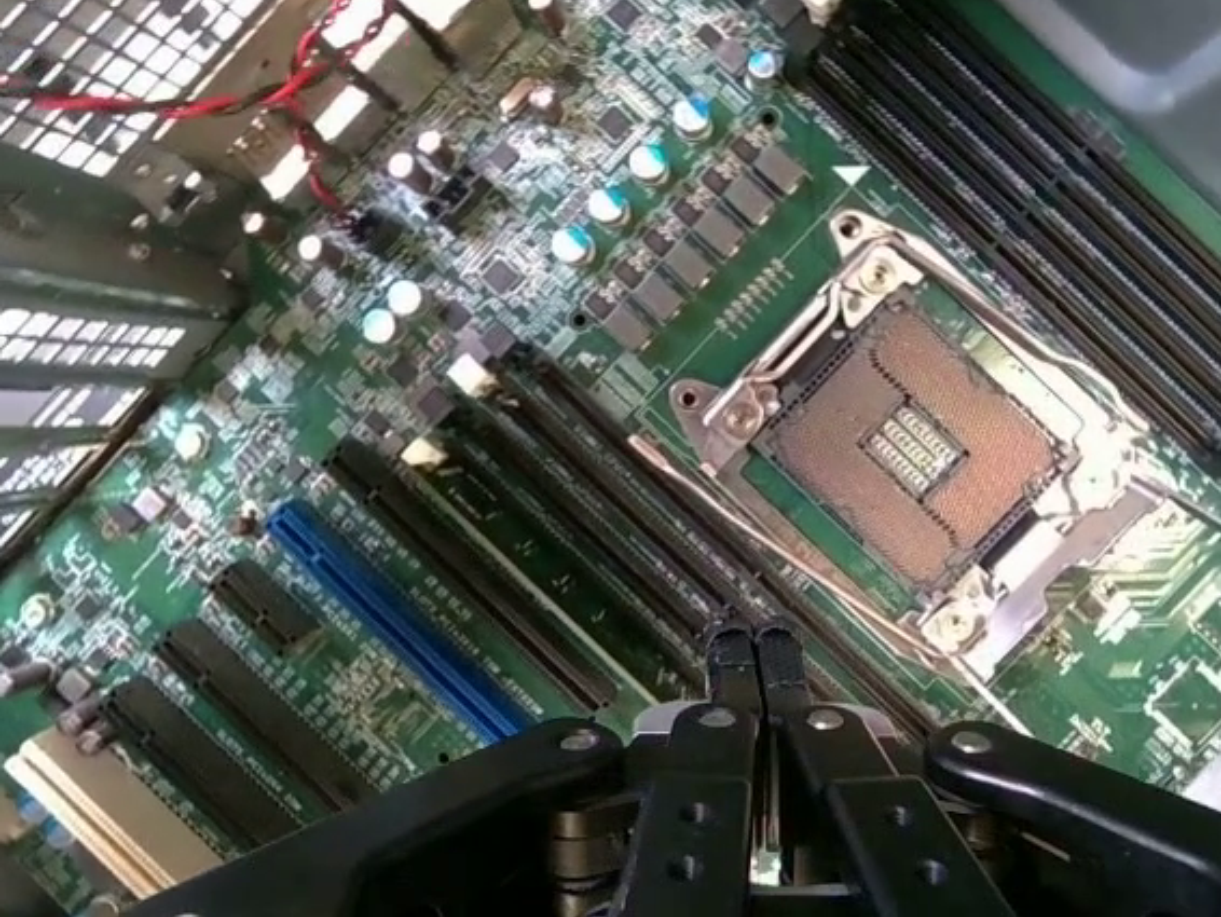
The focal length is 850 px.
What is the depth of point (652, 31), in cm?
20.5
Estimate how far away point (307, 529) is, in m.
0.20
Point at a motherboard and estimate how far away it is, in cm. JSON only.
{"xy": [760, 294], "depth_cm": 20.4}
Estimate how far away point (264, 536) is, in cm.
21.0
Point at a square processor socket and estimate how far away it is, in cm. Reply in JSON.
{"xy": [898, 436], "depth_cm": 20.2}
